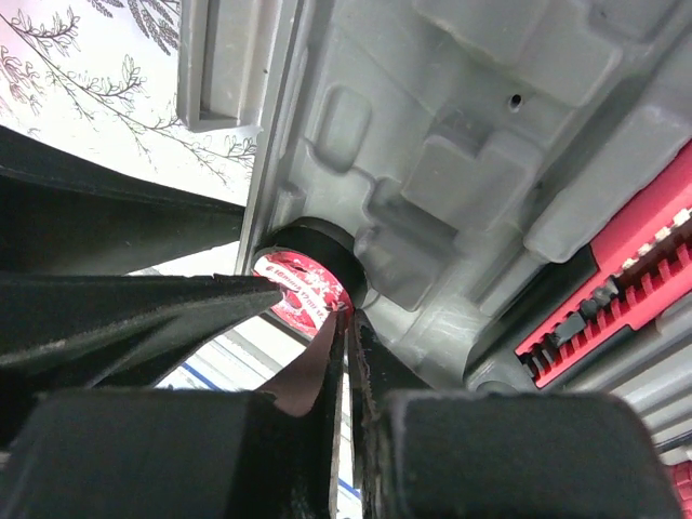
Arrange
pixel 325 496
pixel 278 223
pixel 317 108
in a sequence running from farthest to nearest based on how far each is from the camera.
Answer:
pixel 278 223 → pixel 317 108 → pixel 325 496

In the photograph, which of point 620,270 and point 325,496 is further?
point 620,270

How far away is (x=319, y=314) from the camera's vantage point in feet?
0.501

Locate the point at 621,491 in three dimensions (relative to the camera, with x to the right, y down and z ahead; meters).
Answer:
(0.019, 0.016, 0.029)

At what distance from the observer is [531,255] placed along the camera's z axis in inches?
4.48

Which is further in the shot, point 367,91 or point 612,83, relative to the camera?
point 367,91

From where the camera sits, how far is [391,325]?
15.9 centimetres

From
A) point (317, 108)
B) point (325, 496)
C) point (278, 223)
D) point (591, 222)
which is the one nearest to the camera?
point (325, 496)

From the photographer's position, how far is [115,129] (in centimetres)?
17.1

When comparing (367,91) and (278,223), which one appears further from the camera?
(278,223)

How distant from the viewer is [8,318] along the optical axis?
8.5 centimetres

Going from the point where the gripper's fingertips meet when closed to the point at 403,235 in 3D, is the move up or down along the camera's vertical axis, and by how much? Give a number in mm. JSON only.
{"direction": "up", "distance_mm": 28}

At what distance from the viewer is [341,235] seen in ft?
0.461

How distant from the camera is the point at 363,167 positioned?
0.401 ft

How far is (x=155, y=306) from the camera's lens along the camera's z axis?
0.116m

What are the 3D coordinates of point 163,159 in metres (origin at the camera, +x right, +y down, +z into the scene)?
(-0.075, -0.042, 0.170)

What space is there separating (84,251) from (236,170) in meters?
0.057

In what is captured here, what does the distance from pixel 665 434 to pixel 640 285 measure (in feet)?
0.148

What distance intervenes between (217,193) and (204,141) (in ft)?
0.070

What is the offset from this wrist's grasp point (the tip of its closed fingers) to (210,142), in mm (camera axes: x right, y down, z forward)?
(-50, -63, 4)

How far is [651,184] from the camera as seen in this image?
0.085 metres

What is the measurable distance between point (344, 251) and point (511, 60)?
0.253 feet

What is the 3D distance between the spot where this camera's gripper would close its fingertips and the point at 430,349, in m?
0.035

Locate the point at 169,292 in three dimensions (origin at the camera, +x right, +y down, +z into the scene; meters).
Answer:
(-0.050, 0.008, 0.117)

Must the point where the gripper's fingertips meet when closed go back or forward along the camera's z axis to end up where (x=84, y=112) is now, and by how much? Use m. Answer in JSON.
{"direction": "forward", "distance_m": 0.025}

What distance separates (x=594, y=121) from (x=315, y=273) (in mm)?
88

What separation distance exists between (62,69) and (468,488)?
0.669 feet
